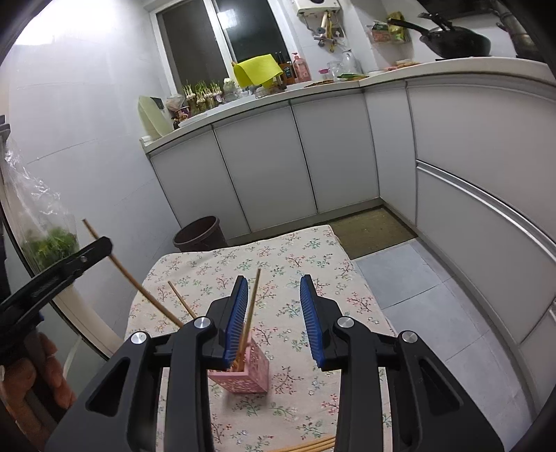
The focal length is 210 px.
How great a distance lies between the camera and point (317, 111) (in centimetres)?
93.1

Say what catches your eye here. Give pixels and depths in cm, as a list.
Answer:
- floral tablecloth (313, 264): 51.5 cm

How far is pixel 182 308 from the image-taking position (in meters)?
0.499

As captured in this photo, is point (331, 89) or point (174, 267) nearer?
point (174, 267)

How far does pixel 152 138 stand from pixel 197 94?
602 mm

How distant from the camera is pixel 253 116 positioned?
932mm

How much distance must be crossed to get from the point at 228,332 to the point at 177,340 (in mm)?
21

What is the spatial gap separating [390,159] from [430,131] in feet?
1.210

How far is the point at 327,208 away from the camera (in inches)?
47.24

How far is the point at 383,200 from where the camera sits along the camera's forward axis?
1.186 meters

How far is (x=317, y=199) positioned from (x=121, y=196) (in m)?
0.989

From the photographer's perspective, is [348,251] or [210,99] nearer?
[348,251]

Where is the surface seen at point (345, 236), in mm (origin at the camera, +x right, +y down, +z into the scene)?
(374, 38, 1090)

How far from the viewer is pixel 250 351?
264 millimetres

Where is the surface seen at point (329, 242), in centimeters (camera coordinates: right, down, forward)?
(15.1, 3.6, 57.2)

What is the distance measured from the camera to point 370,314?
0.349m

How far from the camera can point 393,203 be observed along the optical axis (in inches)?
40.19
